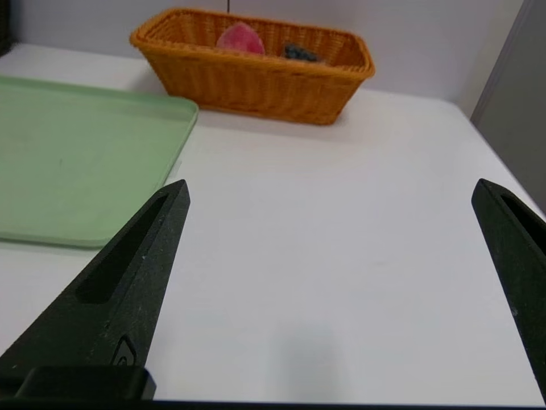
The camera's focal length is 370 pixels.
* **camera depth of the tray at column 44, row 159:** 37 centimeters
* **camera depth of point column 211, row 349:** 23 centimeters
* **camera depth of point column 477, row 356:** 24 centimeters
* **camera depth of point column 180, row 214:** 11 centimeters
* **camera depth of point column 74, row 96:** 48 centimeters
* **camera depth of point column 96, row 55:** 60 centimeters
